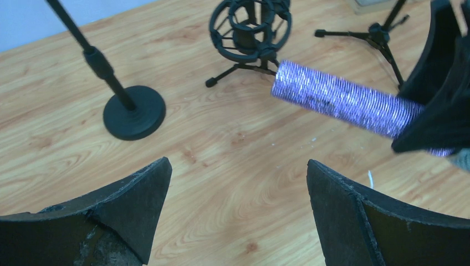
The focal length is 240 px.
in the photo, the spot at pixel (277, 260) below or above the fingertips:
below
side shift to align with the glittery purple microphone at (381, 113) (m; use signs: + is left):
-0.13
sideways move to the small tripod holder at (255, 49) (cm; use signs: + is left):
-2
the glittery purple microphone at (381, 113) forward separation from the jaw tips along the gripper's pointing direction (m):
0.08
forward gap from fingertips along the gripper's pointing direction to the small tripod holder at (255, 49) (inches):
7
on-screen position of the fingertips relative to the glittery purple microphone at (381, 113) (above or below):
below
